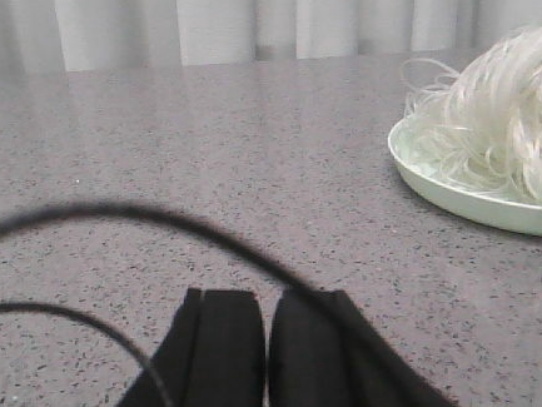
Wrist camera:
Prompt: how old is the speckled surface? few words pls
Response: Can't tell from the photo

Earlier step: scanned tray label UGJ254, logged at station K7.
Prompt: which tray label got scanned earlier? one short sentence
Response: The scanned tray label was UGJ254.

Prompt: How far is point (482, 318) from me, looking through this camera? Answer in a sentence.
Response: It's roughly 0.249 m from the lens.

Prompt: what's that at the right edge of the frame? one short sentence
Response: It's a pale green plate with a pile of whitish, noodle-like strands on it.

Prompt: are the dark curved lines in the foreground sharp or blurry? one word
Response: Blurry

